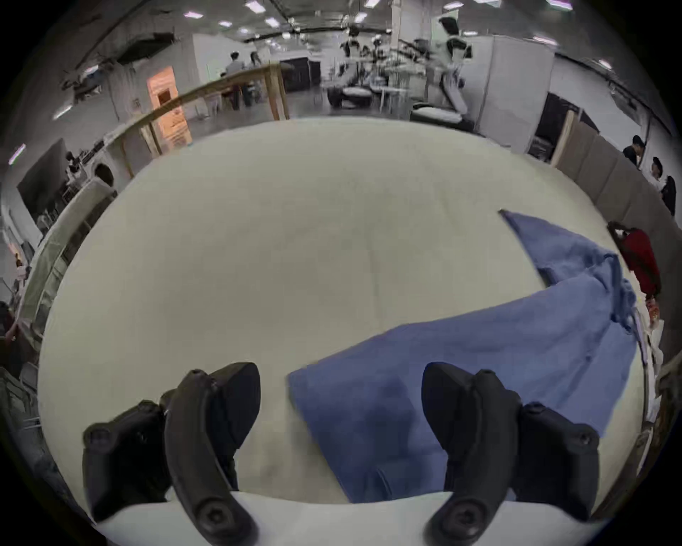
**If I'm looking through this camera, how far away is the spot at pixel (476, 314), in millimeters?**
The spot at pixel (476, 314) sits about 142 mm away.

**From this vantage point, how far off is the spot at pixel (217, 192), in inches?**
Around 11 in.

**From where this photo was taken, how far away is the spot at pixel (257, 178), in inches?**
11 in.

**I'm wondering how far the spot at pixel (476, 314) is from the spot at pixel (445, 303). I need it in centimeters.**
roughly 3 cm

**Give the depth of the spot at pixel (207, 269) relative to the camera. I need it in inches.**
The camera is 7 in from the spot at pixel (207, 269).

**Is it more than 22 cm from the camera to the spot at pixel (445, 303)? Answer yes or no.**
no

